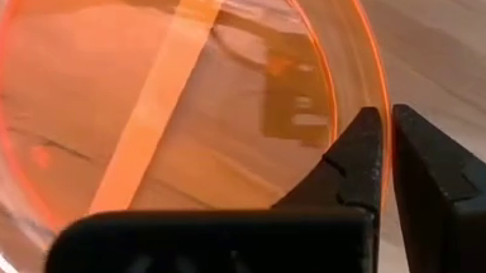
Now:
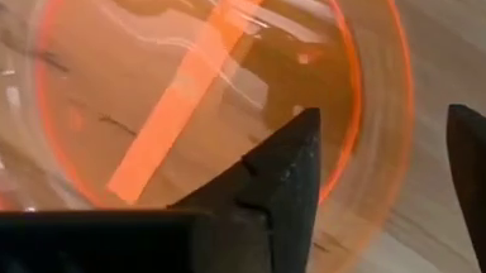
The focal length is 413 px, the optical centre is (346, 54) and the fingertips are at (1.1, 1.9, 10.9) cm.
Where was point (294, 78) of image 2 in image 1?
[263, 83]
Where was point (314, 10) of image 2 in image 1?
[274, 13]
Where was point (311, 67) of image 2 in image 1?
[279, 69]
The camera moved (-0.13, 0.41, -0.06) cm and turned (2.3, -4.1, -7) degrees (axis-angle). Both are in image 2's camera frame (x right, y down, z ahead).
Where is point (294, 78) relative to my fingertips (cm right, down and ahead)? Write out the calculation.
Match in image 1: (263, 83)
Lens distortion: small
With the camera's turn undone = (263, 83) rotated by (-2.3, 4.1, 7) degrees = (289, 91)
Shift in y = 91 − 78 = 13 px
Pixels from centre = 91 − 54 = 37 px
Depth = (focal length × move down − pixels from centre × move ahead) ÷ shift = (413 × 0.41 − 37 × (-0.06)) ÷ 13 = (169.33 − (-2.22)) ÷ 13 = 171.55 ÷ 13 = 13.2 cm
Right of the camera = (x − centre x) × depth ÷ focal length = (294 − 346) × 13.2 ÷ 413 = -1.7 cm
Down from the camera = (y − centre y) × depth ÷ focal length = (78 − 54) × 13.2 ÷ 413 = 0.8 cm
From the fingertips = (right, down, depth) − fingertips = (-1.7, 0.8, 13.2) − (1.1, 1.9, 10.9) = (-2.8, -1.1, 2.3) cm
Would the fingertips close on that exact spot? no
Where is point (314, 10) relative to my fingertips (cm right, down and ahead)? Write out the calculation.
Match in image 1: (274, 13)
Lens distortion: small
With the camera's turn undone = (274, 13) rotated by (-2.3, 4.1, 7) degrees = (309, 23)
Shift in y = 23 − 10 = 13 px
Pixels from centre = 23 − 54 = -31 px
Depth = (focal length × move down − pixels from centre × move ahead) ÷ shift = (413 × 0.41 − (-31) × (-0.06)) ÷ 13 = (169.33 − 1.86) ÷ 13 = 167.47 ÷ 13 = 12.9 cm
Right of the camera = (x − centre x) × depth ÷ focal length = (314 − 346) × 12.9 ÷ 413 = -1.0 cm
Down from the camera = (y − centre y) × depth ÷ focal length = (10 − 54) × 12.9 ÷ 413 = -1.4 cm
From the fingertips = (right, down, depth) − fingertips = (-1.0, -1.4, 12.9) − (1.1, 1.9, 10.9) = (-2.1, -3.3, 2.0) cm
Would the fingertips close on that exact spot? no
